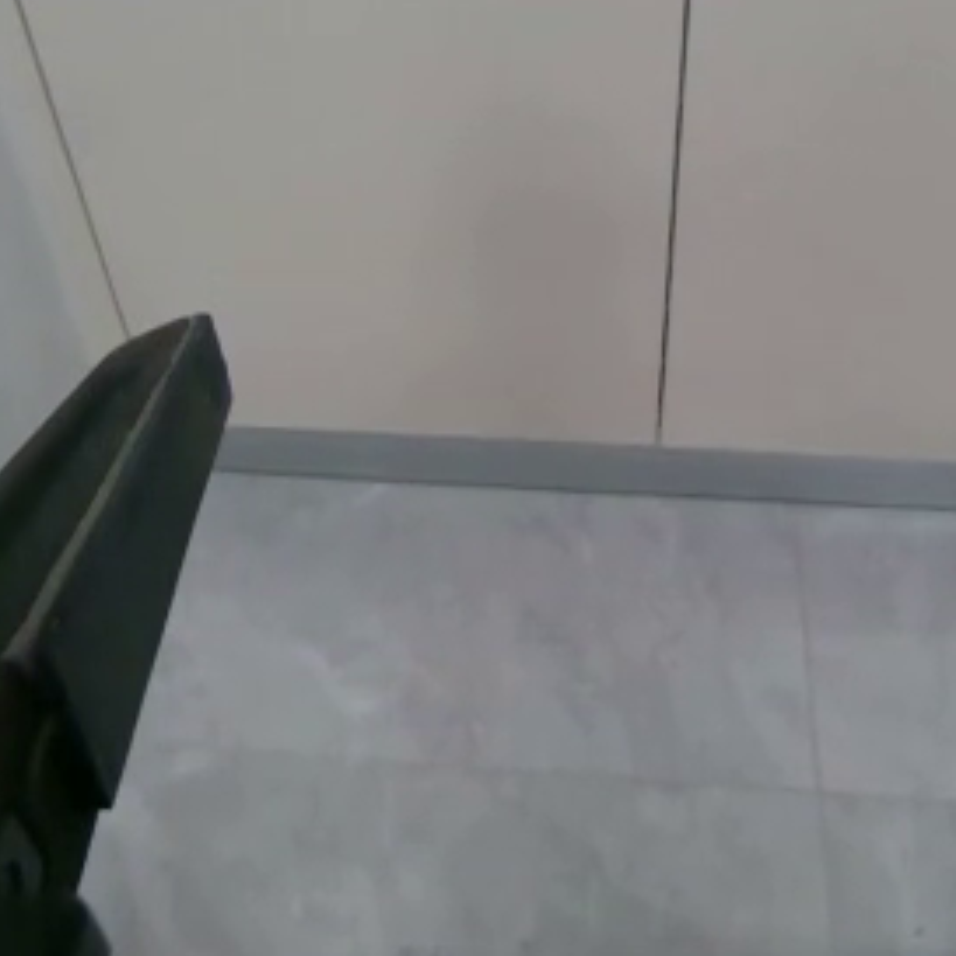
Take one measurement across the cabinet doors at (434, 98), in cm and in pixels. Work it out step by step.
Real size ≈ 38.6 cm
Edge pixels: (57, 98), (674, 98)
Size in the image = 674 - 57 = 617 px
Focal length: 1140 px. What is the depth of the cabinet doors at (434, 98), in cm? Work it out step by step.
Depth = focal length * real size / size in the image = 1140 * 38.6 / 617 = 71.3 cm
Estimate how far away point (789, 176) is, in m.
0.718
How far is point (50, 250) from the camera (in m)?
0.792
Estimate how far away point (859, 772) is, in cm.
81.2
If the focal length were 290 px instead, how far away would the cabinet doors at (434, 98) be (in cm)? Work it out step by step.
Depth = focal length * real size / size in the image = 290 * 38.6 / 617 = 18.1 cm
